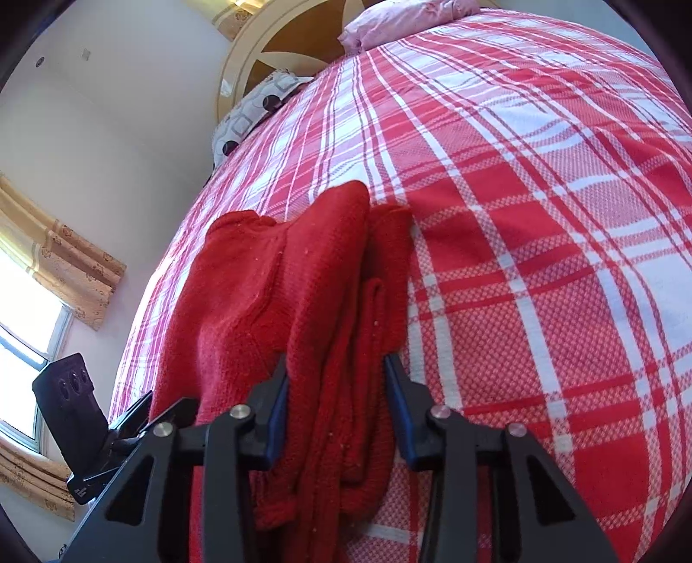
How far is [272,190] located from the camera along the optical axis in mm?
336

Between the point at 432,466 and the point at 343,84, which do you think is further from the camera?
the point at 343,84

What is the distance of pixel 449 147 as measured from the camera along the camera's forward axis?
6.39 inches

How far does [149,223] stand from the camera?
1435mm

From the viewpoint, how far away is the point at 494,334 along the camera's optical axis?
0.094 metres

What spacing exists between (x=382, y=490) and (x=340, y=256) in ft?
0.347

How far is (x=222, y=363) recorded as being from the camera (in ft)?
0.415

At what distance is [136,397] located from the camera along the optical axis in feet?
1.195

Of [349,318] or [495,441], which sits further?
[349,318]

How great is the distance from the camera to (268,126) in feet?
2.524

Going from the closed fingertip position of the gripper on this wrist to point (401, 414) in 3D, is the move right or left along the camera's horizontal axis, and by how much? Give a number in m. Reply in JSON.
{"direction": "right", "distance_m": 0.020}

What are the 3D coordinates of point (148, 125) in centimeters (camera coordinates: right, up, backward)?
(-139.8, 125.2, -126.8)

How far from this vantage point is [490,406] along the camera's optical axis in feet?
0.266

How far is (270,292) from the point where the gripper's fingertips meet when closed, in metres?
0.055

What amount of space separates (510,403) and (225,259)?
0.726 ft

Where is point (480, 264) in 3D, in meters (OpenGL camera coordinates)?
(0.068, 0.015, -0.113)

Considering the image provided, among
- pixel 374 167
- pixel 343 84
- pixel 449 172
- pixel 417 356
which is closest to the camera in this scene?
pixel 417 356

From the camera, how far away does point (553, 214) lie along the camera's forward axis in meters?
0.097

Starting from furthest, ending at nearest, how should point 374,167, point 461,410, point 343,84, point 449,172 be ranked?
point 343,84, point 374,167, point 449,172, point 461,410

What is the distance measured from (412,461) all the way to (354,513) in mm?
49

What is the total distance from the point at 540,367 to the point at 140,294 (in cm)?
181.2

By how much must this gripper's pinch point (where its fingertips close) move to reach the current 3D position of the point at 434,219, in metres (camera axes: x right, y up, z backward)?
(0.054, 0.080, -0.011)

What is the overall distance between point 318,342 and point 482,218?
0.104m

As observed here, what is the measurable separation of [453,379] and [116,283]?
1.620 metres

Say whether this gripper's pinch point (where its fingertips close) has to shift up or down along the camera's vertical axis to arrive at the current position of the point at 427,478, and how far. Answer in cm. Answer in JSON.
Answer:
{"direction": "down", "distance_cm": 3.4}

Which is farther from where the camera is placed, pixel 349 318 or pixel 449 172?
pixel 449 172

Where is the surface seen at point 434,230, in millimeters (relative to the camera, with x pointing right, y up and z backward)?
(54, 36, -139)
